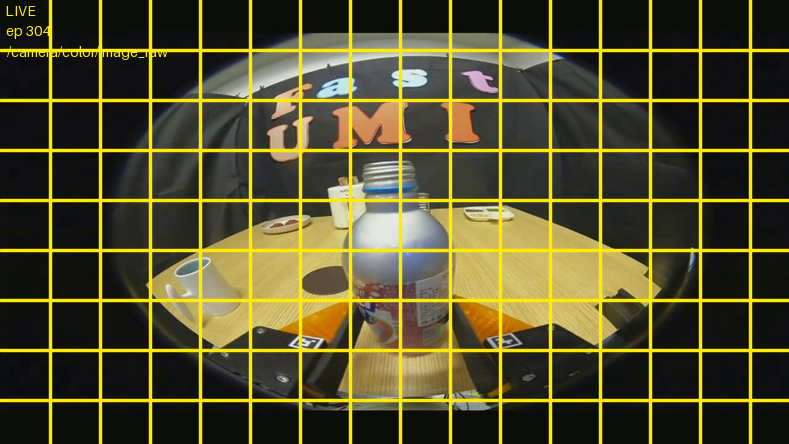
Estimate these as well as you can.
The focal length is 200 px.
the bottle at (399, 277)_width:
0.064 m
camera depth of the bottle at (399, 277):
0.097 m
